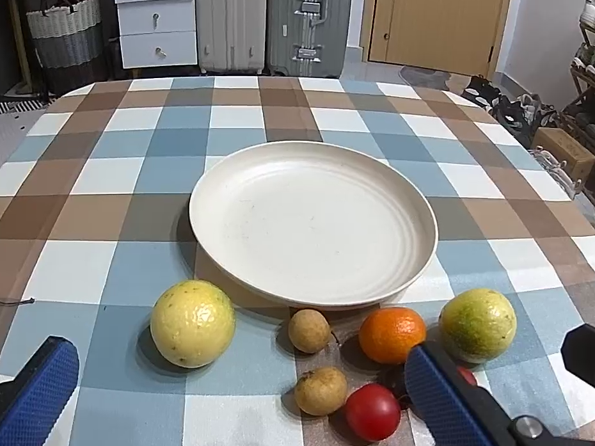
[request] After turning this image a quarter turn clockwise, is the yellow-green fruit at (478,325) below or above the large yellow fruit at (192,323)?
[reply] below
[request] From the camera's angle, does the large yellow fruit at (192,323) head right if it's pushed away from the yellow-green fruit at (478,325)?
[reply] no
